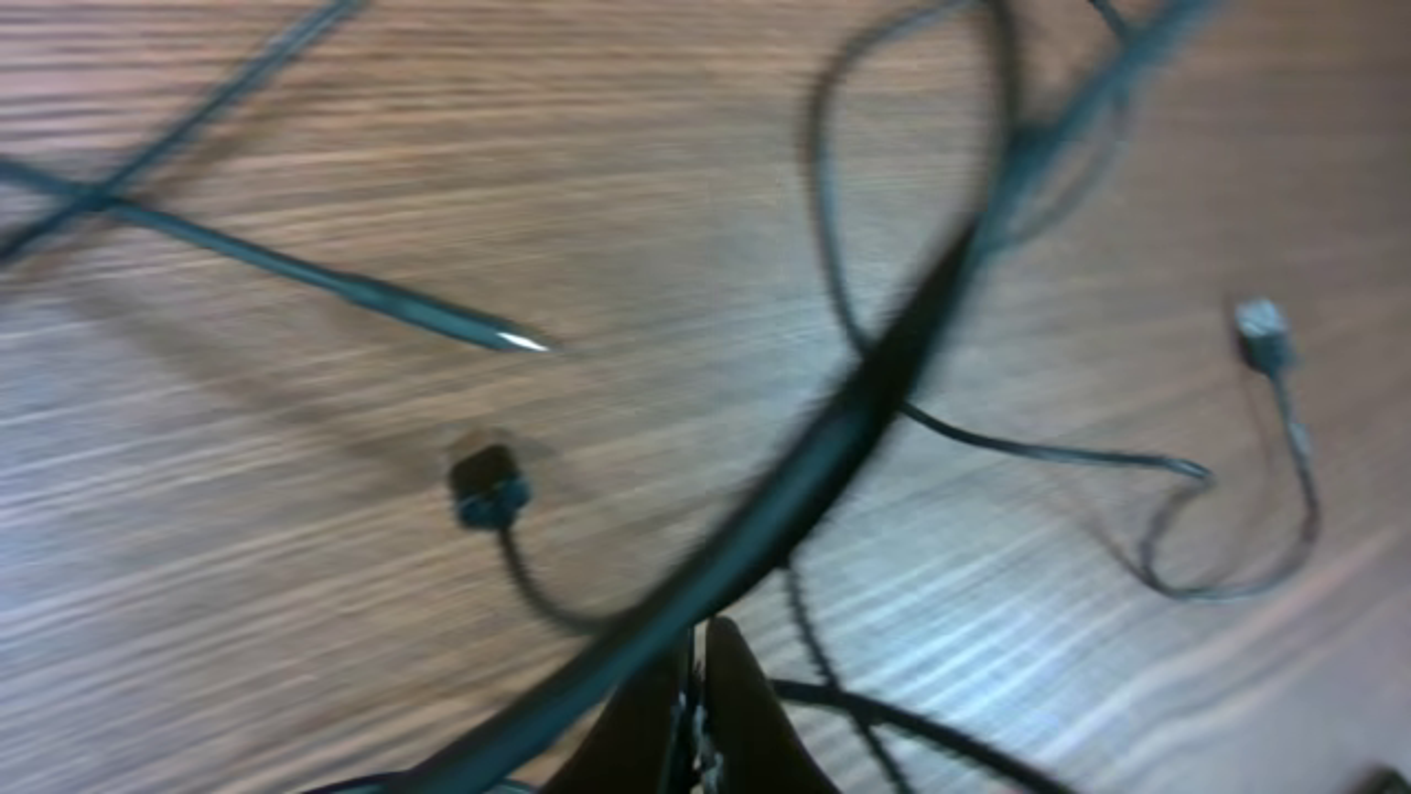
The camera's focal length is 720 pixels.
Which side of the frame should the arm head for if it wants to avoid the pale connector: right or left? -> left
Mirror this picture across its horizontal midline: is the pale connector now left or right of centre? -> right
